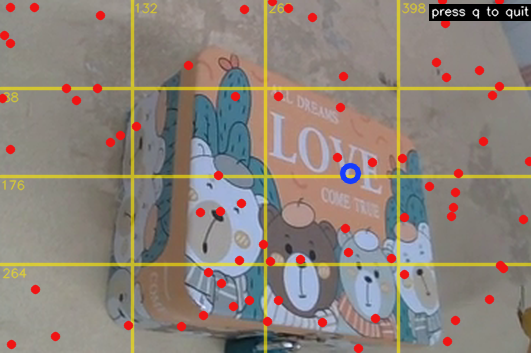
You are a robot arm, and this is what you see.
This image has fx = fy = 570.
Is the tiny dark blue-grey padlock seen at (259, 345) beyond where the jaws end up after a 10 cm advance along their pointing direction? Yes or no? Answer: Yes
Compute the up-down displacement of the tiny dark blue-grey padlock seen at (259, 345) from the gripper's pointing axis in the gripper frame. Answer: Down 15.0 cm
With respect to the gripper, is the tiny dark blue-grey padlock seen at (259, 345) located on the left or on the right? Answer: Right
